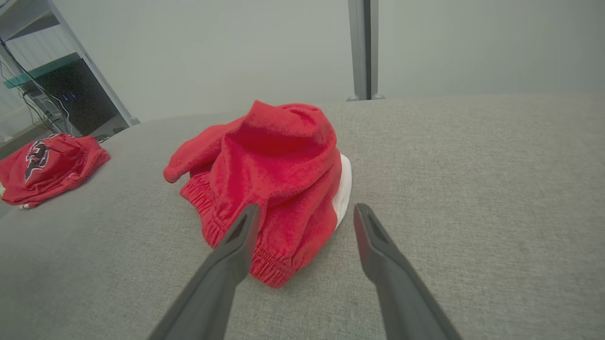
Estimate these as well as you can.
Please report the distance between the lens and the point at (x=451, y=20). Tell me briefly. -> The point at (x=451, y=20) is at a depth of 50.4cm.
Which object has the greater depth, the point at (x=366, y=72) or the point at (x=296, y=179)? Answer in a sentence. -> Comparing the point at (x=366, y=72) with the point at (x=296, y=179), the object at greater depth is the point at (x=366, y=72).
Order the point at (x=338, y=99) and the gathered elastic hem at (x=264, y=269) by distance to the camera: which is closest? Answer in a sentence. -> The point at (x=338, y=99) and the gathered elastic hem at (x=264, y=269) differ in depth, and the closer of them is the gathered elastic hem at (x=264, y=269).
